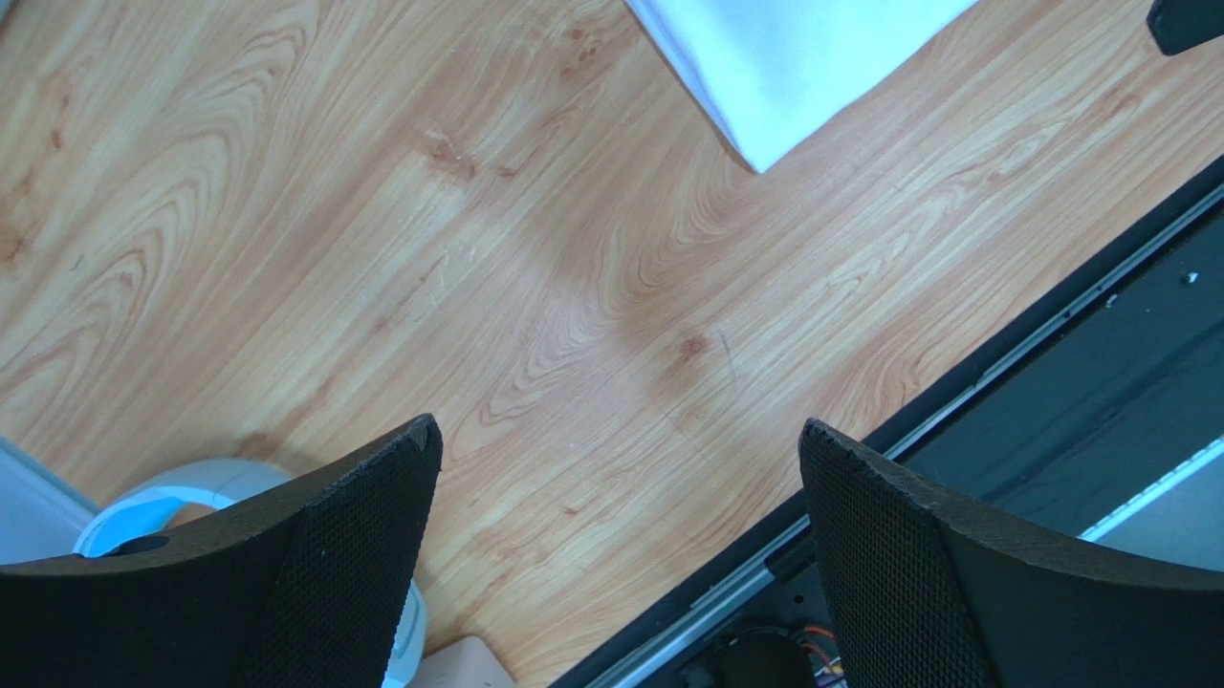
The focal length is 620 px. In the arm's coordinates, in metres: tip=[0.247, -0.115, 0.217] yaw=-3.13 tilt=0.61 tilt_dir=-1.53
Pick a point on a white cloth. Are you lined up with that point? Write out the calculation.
White cloth: at (775, 60)
Where the gripper would land if it went straight down: (630, 285)
Gap right in the picture ≈ 0.071 m
Gap up in the picture ≈ 0.116 m
Picture right, in the arm's axes = (cos(yaw), sin(yaw)) = (cos(-3.13), sin(-3.13)) = (-1.000, -0.012)
Picture up, in the arm's axes = (-sin(yaw), cos(yaw)) = (0.012, -1.000)
Move = gap right * picture right + gap up * picture up = 0.071 * (-1.000, -0.012) + 0.116 * (0.012, -1.000) = (-0.070, -0.117) m
Target = tip + move = (0.247, -0.115) + (-0.070, -0.117) = (0.177, -0.232) m
Length of the move = sqrt((-0.070)^2 + (-0.117)^2) = 0.136 m
Lined up (within 0.02 m)? 0.136 >= 0.02, so no
